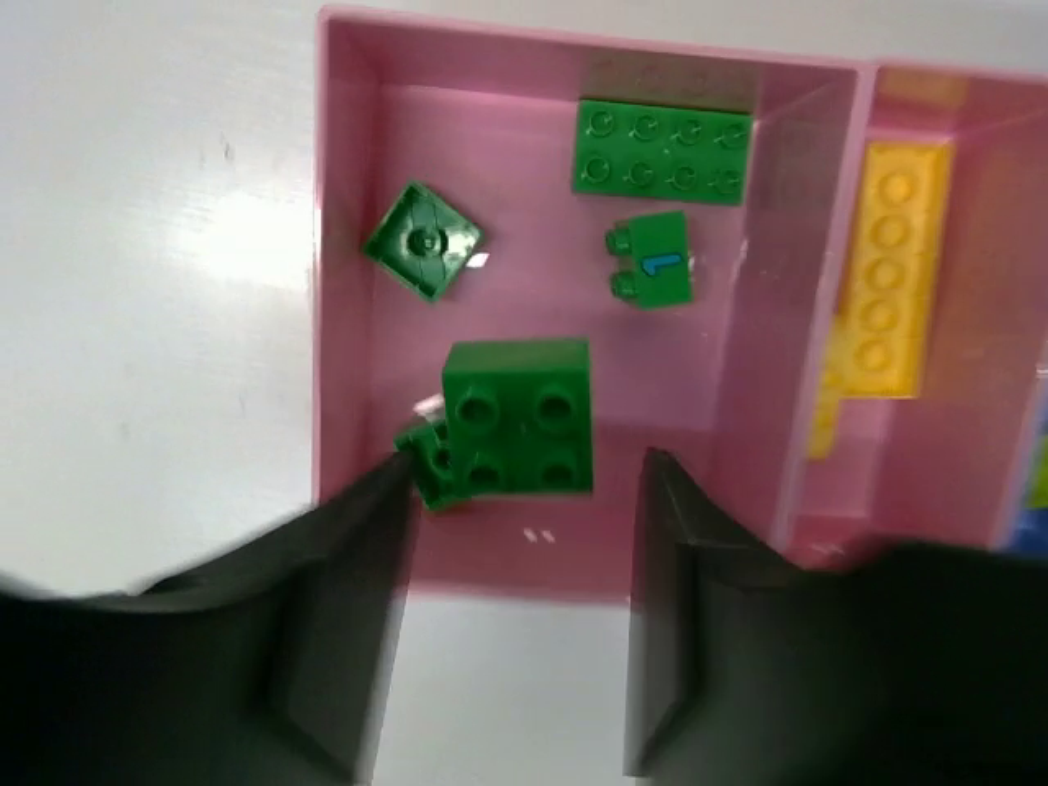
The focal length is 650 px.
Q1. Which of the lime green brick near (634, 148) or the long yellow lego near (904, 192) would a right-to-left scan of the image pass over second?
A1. the lime green brick

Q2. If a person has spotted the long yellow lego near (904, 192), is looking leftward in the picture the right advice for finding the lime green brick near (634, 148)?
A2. yes

